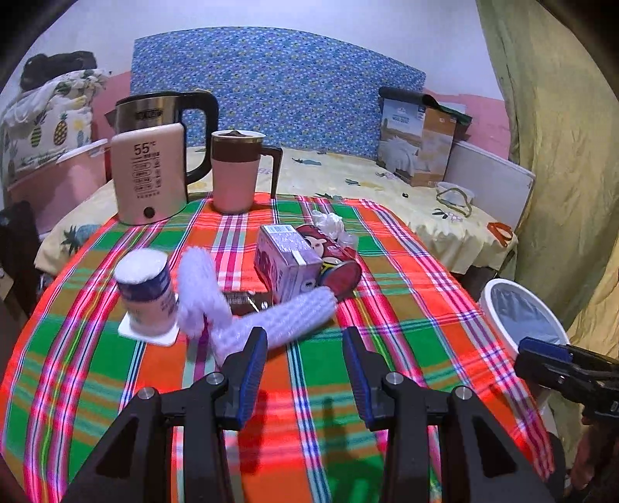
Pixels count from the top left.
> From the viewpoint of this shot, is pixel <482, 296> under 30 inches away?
yes
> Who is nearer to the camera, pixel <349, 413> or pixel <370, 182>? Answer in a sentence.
It looks like pixel <349, 413> is nearer.
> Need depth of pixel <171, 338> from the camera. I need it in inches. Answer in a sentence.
The depth is 6.9 inches.
